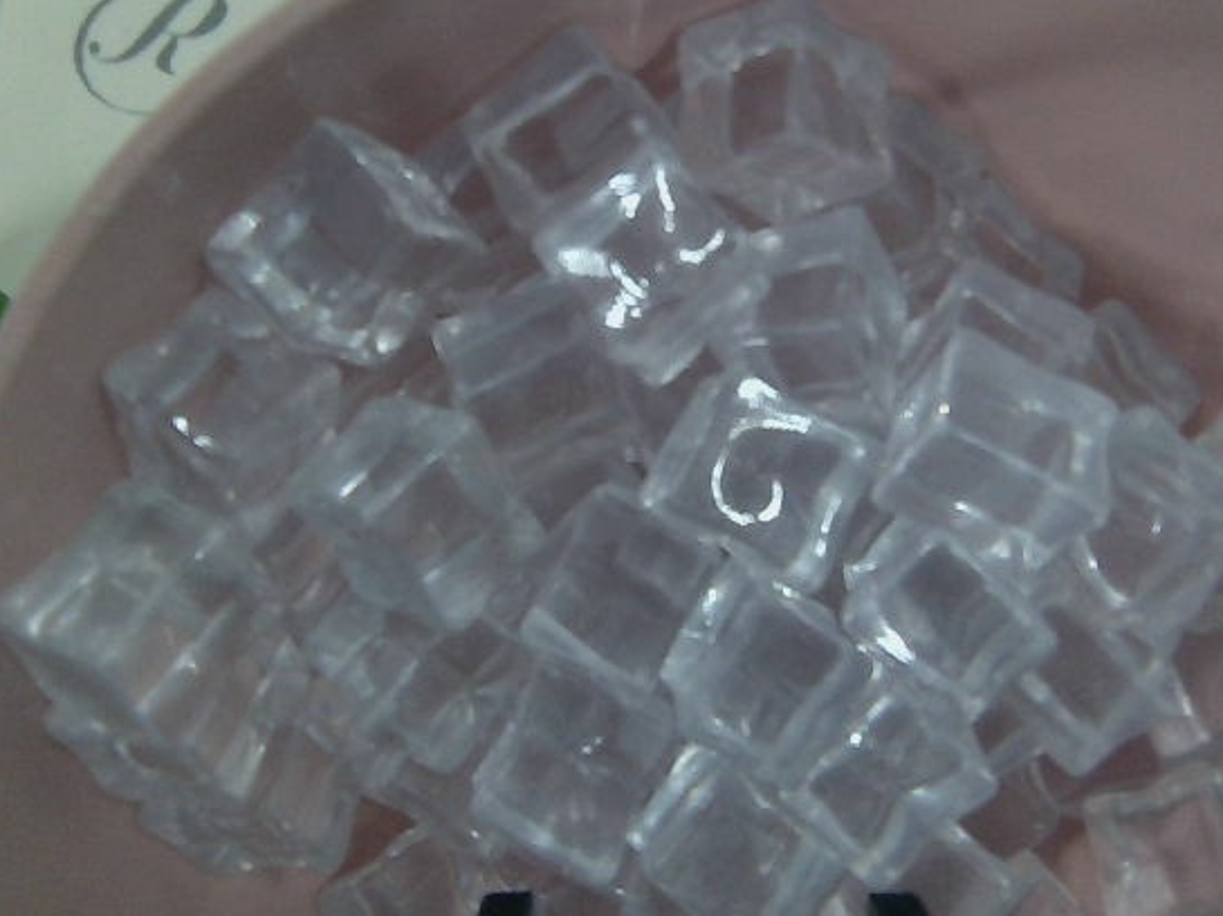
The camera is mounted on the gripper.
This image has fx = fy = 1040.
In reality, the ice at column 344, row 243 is 3 centimeters wide.
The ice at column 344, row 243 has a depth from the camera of 13 centimeters.
